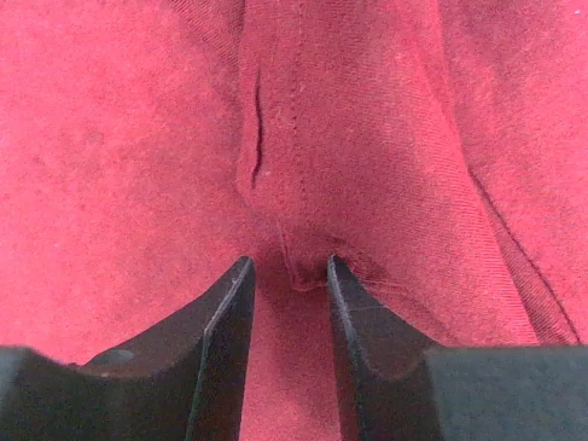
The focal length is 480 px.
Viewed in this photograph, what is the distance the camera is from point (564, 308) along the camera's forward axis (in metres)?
0.14

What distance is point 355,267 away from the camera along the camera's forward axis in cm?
14.2

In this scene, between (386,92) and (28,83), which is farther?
(28,83)

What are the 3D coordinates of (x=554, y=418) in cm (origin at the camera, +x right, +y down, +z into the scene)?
(1.7, 1.3, 3.1)

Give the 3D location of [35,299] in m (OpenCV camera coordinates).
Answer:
(-0.094, 0.029, 0.175)

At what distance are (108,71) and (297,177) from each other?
7.5cm

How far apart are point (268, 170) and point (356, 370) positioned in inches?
3.43

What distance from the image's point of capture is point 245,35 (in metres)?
0.14

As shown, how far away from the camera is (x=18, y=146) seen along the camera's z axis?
0.550 ft

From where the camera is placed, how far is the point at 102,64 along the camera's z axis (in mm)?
157

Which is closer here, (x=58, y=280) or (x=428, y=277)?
(x=428, y=277)

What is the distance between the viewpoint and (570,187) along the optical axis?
136 mm

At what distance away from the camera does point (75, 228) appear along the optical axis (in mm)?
168

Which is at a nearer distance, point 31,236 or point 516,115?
point 516,115

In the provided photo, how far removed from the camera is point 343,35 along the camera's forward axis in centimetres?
12.8

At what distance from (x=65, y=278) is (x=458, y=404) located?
0.17 m

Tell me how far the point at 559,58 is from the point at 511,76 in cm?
1.5

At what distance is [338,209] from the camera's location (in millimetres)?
138

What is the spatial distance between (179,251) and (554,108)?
125 millimetres

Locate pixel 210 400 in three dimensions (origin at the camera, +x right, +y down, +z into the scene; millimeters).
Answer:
(-14, 31, 83)

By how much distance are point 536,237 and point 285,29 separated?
0.10 metres
